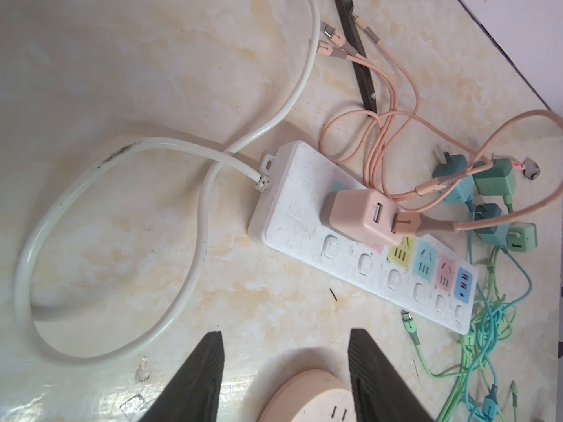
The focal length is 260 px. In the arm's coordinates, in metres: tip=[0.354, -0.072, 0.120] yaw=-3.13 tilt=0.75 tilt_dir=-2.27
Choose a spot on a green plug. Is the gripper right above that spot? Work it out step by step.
Green plug: at (495, 178)
Spot straight below the gripper: (205, 285)
Offset right in the image ≈ 0.395 m
Offset up in the image ≈ 0.095 m
Image right, in the arm's axes = (cos(yaw), sin(yaw)) = (cos(-3.13), sin(-3.13)) = (-1.000, -0.012)
Image up, in the arm's axes = (-sin(yaw), cos(yaw)) = (0.012, -1.000)
Move = offset right × image right + offset up × image up = 0.395 × (-1.000, -0.012) + 0.095 × (0.012, -1.000) = (-0.394, -0.100) m
New position = tip + move = (0.354, -0.072) + (-0.394, -0.100) = (-0.040, -0.172) m
Length of the move = √((-0.394)² + (-0.100)²) = 0.406 m
Lined up (within 0.02 m)? 0.406 ≥ 0.02, so no
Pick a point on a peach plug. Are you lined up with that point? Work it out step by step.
Peach plug: at (357, 218)
Spot straight below the gripper: (205, 285)
Offset right in the image ≈ 0.078 m
Offset up in the image ≈ 0.044 m
Image right, in the arm's axes = (cos(yaw), sin(yaw)) = (cos(-3.13), sin(-3.13)) = (-1.000, -0.012)
Image up, in the arm's axes = (-sin(yaw), cos(yaw)) = (0.012, -1.000)
Move = offset right × image right + offset up × image up = 0.078 × (-1.000, -0.012) + 0.044 × (0.012, -1.000) = (-0.077, -0.045) m
New position = tip + move = (0.354, -0.072) + (-0.077, -0.045) = (0.277, -0.117) m
Length of the move = √((-0.077)² + (-0.045)²) = 0.089 m
Lined up (within 0.02 m)? 0.089 ≥ 0.02, so no
